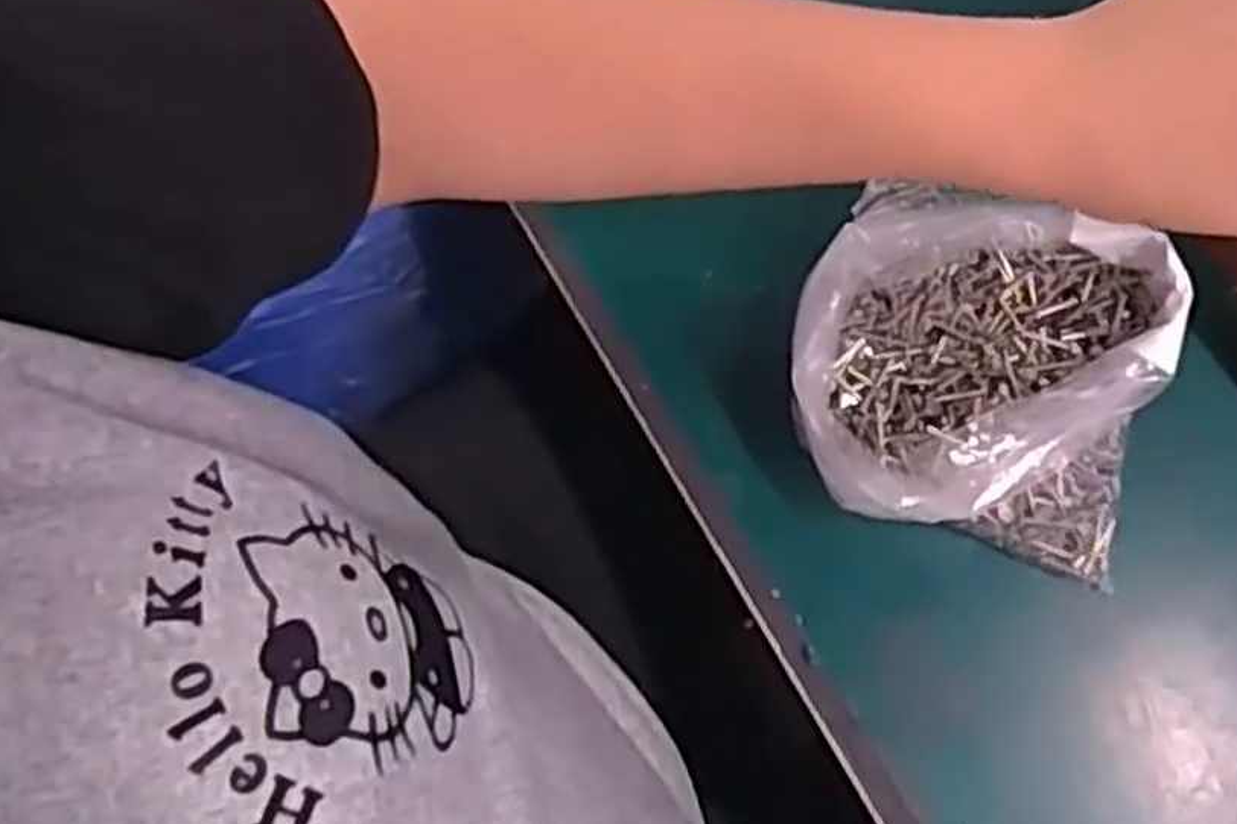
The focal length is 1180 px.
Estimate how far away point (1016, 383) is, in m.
0.343
